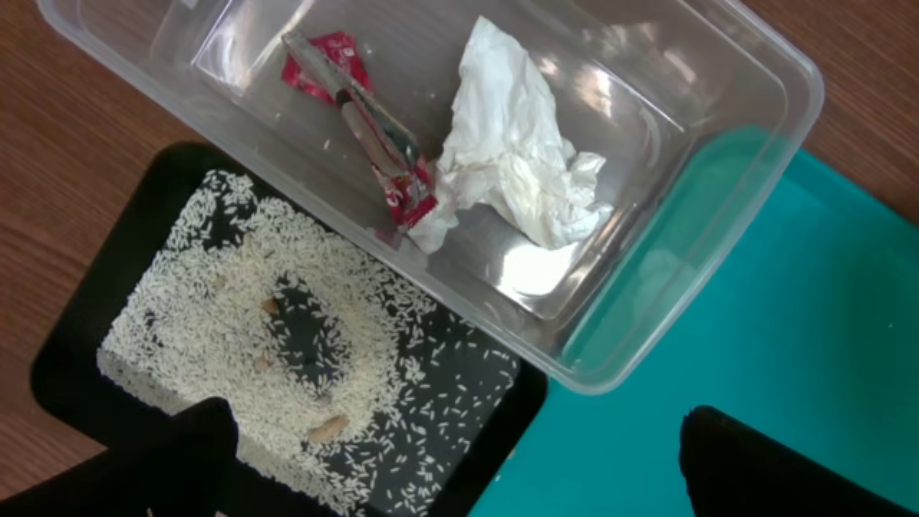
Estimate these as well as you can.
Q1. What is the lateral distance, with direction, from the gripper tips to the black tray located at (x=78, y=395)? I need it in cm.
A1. 24.6 cm to the left

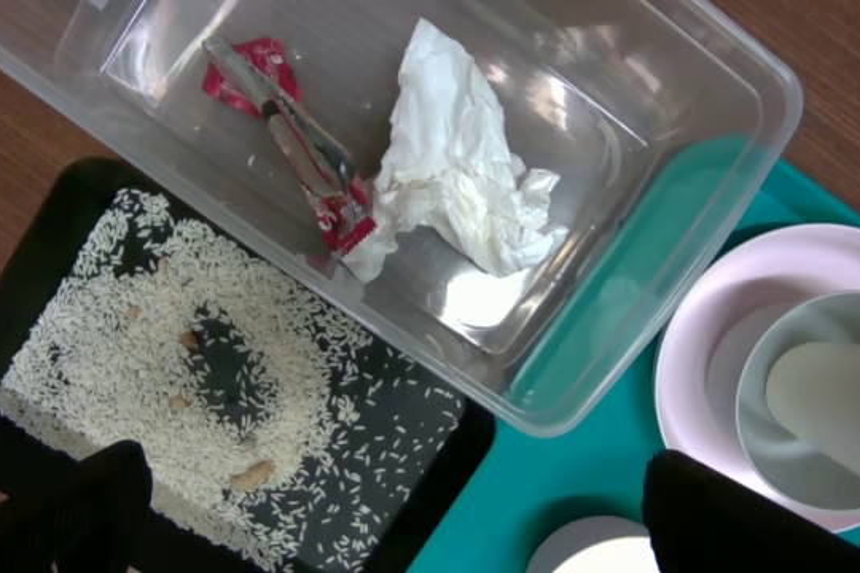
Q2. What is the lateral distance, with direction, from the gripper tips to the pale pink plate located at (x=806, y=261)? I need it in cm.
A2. 25.0 cm to the right

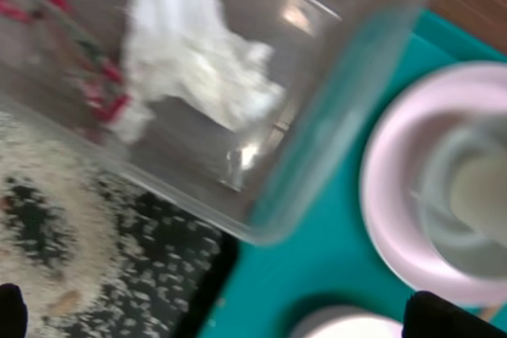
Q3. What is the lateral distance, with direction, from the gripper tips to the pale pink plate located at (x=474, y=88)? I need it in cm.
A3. 20.5 cm to the right

